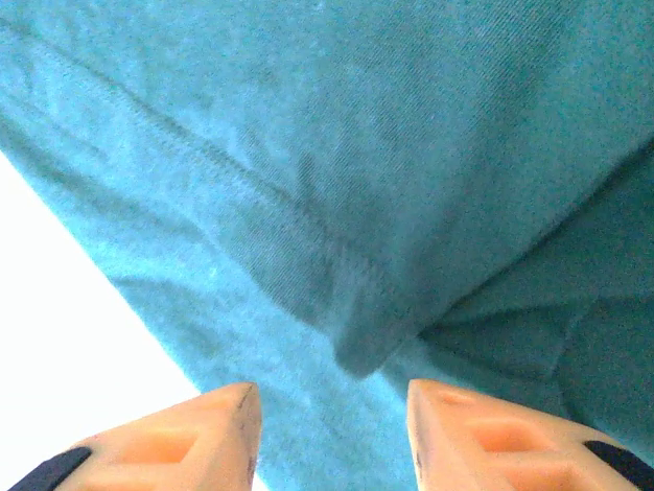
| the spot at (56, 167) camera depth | 16.5 centimeters |
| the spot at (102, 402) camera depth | 19.2 centimeters |
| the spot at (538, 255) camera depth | 8.9 centimeters |
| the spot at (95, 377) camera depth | 19.1 centimeters |
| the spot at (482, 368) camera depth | 10.0 centimeters |
